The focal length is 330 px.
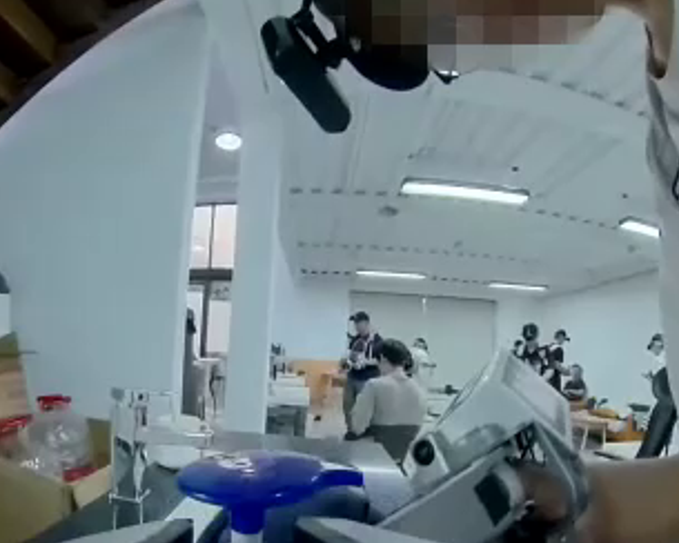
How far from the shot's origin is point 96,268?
1092 millimetres

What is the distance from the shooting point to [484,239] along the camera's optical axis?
16.602 feet

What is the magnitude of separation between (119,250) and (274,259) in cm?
112.0

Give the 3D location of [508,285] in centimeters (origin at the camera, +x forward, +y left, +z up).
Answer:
(537.9, -267.4, -14.5)

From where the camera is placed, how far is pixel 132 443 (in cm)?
35.9

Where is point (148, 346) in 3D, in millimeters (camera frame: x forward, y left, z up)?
(1049, 682, -249)

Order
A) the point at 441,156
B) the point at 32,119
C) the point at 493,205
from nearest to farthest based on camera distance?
the point at 32,119 < the point at 441,156 < the point at 493,205

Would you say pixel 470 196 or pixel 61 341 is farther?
pixel 470 196

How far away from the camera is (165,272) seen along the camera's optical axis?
1.124 m

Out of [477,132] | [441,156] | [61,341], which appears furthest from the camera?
[441,156]

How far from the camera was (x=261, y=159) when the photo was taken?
2236 millimetres

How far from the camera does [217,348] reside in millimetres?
4448

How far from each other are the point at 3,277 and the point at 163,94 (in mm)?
1044

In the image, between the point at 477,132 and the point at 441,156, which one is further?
the point at 441,156

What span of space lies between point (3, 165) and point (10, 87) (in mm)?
394

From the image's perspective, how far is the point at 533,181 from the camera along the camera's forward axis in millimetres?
3439

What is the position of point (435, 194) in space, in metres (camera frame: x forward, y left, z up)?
(2.996, -0.815, 0.658)

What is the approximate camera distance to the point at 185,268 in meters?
1.202

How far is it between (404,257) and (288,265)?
5.734 ft

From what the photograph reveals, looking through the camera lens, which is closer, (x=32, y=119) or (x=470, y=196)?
(x=32, y=119)

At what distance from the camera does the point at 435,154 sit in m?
3.162

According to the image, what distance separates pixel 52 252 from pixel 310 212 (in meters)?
3.397

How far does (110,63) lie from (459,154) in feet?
9.132
